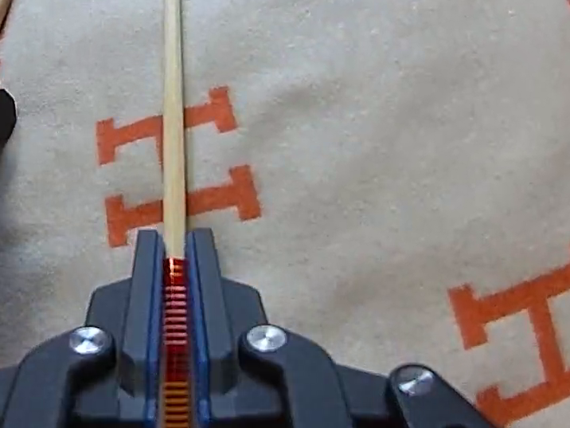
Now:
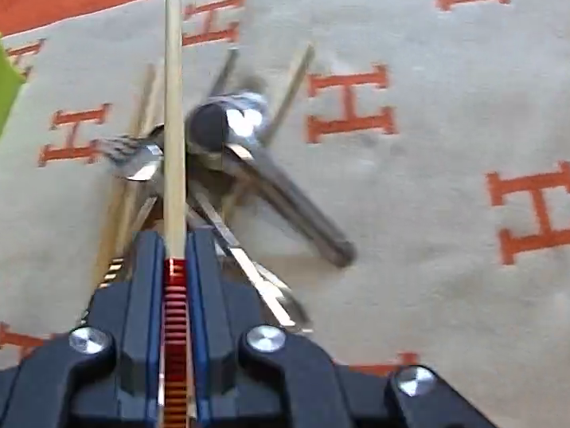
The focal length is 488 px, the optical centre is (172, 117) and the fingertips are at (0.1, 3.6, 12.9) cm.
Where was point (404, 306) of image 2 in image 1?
out of view
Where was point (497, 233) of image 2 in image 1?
[103, 202]
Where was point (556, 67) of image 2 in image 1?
out of view
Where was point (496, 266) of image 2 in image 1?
[100, 250]
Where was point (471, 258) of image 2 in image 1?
[66, 241]
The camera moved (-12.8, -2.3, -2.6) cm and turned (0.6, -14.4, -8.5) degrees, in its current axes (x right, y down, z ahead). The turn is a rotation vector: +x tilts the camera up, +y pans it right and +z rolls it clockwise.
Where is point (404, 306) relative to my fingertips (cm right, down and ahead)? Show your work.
In image 1: out of view, so can't triangulate
Depth ≈ 17.5 cm
Right of the camera ≈ 9.6 cm
Down from the camera ≈ 7.8 cm
From the fingertips = (right, down, depth) - fingertips = (9.6, 7.8, 17.5) - (0.1, 3.6, 12.9) = (9.5, 4.2, 4.6) cm
Would closing now pinch that exact spot? no
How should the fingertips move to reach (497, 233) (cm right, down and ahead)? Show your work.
In image 1: (103, 202)
Lens distortion: too large to triangulate
Depth ≈ 17.2 cm
Right of the camera ≈ 14.0 cm
Down from the camera ≈ 5.0 cm
From the fingertips = (right, down, depth) - fingertips = (14.0, 5.0, 17.2) - (0.1, 3.6, 12.9) = (13.9, 1.4, 4.3) cm
Would closing now pinch that exact spot? no
